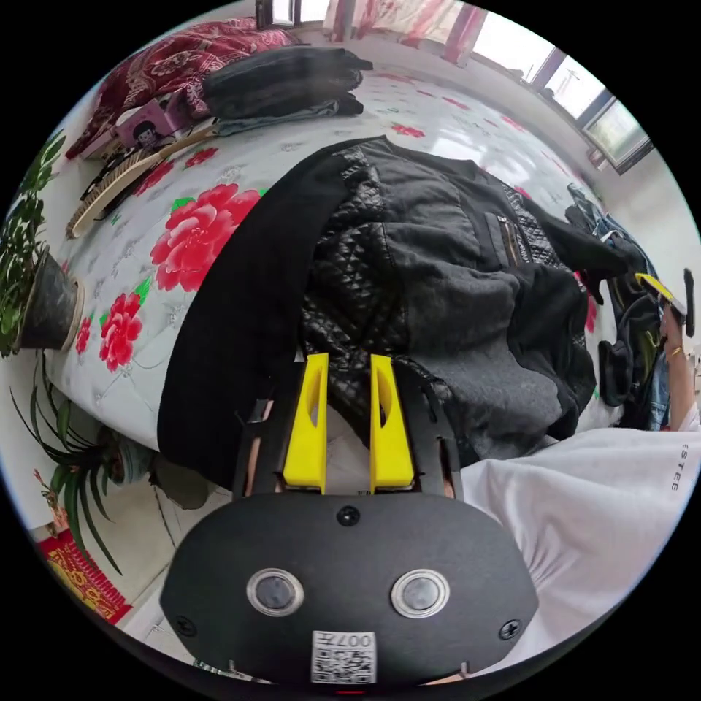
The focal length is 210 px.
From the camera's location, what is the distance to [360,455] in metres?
0.216

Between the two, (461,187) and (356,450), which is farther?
(461,187)

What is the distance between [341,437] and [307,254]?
20.6cm

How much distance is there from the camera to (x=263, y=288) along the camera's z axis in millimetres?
209

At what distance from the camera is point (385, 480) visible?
0.200 ft

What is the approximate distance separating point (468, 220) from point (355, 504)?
1.248ft

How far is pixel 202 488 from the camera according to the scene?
59.1cm

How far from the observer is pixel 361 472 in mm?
215

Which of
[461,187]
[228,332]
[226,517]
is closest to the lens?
[226,517]

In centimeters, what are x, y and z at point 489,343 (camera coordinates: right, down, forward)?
(18.0, -1.7, 23.4)

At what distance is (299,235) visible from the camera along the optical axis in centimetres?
21.3

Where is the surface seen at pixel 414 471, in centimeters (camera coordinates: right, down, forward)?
(2.2, 4.0, 6.3)

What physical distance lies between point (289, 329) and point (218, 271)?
128mm

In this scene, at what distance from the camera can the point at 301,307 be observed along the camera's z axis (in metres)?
0.219

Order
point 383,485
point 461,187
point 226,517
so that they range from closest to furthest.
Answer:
point 226,517
point 383,485
point 461,187

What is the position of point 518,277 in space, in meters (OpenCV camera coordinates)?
(0.256, -0.122, 0.239)

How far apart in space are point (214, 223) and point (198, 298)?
0.460 feet

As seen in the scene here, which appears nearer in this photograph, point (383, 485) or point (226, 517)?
point (226, 517)

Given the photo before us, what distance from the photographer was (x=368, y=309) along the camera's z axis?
0.213m

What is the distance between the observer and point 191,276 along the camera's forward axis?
22.9 cm

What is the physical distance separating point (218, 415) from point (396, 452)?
216 mm

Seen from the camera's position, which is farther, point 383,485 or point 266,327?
point 266,327

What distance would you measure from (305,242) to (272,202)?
0.315ft
